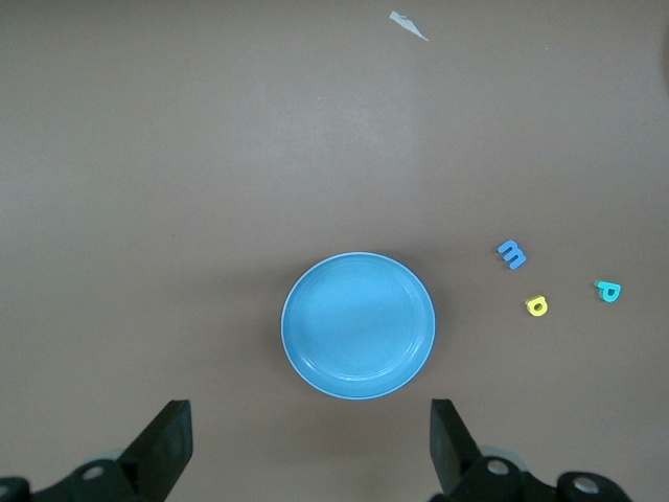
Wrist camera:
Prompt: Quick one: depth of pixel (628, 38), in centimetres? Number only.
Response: 48.8

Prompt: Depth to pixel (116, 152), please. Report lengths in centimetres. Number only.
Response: 49.9

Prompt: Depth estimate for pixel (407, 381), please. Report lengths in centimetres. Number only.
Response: 52.7

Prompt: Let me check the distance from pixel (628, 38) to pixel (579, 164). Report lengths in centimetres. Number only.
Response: 15.7

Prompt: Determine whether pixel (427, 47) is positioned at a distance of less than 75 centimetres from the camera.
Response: Yes

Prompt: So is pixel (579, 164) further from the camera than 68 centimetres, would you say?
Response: No

